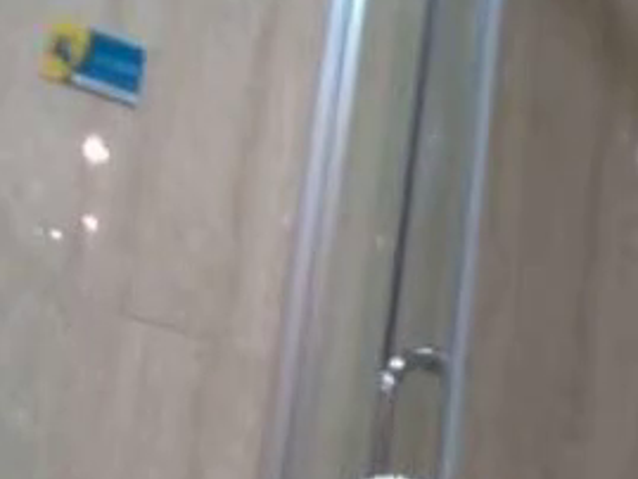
For this image, determine the depth of point (x=449, y=155).
Its depth is about 27.6 inches.

Which lies at a shorter distance from the camera: point (x=188, y=397) or point (x=622, y=250)?
Going with point (x=188, y=397).

how far is point (x=570, y=387) from point (x=622, y=250) in real life
approx 7.9 inches

